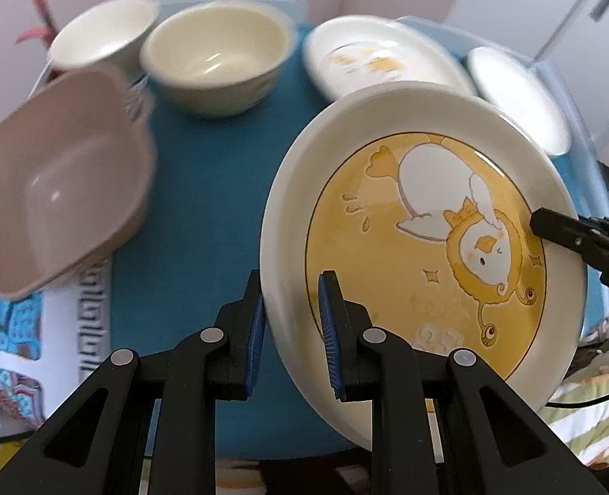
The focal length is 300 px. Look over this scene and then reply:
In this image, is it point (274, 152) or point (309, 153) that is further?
point (274, 152)

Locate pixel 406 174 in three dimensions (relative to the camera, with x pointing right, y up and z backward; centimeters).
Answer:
(6.4, 4.4, -17.5)

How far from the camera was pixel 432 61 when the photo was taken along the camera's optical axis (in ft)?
0.941

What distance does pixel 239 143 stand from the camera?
0.783 ft

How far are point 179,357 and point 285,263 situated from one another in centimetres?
6.7

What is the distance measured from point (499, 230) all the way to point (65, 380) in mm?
331

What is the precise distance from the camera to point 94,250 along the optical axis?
141 millimetres

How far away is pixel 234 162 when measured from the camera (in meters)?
0.233

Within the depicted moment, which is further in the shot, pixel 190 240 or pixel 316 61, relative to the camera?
pixel 316 61

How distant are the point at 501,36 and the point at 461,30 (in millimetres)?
101

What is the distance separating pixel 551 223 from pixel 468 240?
0.065 meters

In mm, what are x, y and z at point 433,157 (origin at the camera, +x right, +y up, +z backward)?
(85, 57, -177)

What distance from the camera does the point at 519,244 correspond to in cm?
17.2

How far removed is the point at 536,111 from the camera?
0.318 m

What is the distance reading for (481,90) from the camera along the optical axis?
11.19 inches

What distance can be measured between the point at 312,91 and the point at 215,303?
22.0 cm

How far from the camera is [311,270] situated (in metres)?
0.154

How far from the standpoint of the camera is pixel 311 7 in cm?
98.3

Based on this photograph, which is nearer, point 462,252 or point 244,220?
point 462,252

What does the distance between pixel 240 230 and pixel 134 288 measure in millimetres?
91

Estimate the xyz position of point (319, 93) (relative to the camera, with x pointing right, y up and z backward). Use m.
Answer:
(0.015, 0.151, -0.268)

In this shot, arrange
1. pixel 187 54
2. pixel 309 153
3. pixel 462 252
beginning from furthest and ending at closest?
pixel 187 54 > pixel 462 252 > pixel 309 153

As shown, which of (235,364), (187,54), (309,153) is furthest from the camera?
(187,54)
